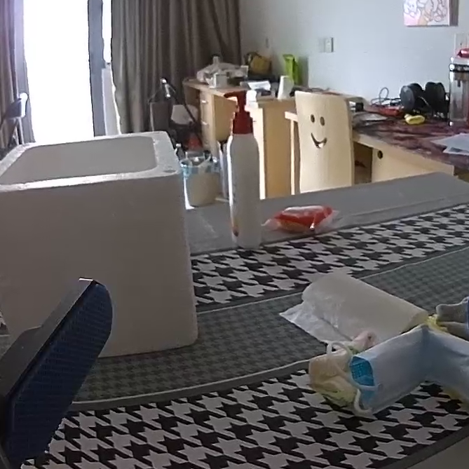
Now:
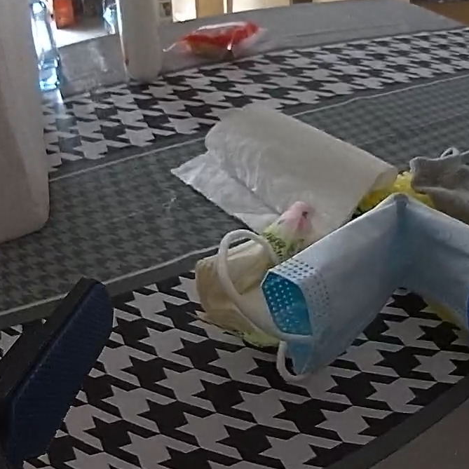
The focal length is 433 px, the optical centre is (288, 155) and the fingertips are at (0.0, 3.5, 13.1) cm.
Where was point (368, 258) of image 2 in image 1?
[406, 355]
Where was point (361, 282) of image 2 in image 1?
[402, 367]
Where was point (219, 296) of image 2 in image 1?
[323, 377]
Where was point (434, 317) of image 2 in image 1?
[446, 396]
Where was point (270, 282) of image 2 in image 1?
[355, 362]
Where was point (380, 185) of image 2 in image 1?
[415, 322]
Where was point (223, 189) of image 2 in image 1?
[315, 326]
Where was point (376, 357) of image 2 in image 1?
[409, 416]
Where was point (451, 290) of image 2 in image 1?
[457, 377]
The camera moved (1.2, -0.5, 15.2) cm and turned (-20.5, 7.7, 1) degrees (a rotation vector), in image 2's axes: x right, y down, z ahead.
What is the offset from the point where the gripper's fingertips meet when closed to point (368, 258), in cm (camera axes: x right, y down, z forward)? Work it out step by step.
In image 1: (406, 355)
Lens distortion: too large to triangulate
Estimated depth ≈ 15.3 cm
Right of the camera ≈ 2.9 cm
Down from the camera ≈ 3.8 cm
Offset = (right, down, depth) − fingertips = (2.9, 3.8, 15.3) − (0.0, 3.5, 13.1) = (2.9, 0.3, 2.2) cm
Between the fingers? no
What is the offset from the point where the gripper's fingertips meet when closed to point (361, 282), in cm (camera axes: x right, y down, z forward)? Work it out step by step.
In image 1: (402, 367)
Lens distortion: too large to triangulate
Estimated depth ≈ 14.8 cm
Right of the camera ≈ 2.6 cm
Down from the camera ≈ 4.5 cm
Offset = (right, down, depth) − fingertips = (2.6, 4.5, 14.8) − (0.0, 3.5, 13.1) = (2.6, 1.0, 1.7) cm
Between the fingers? maybe
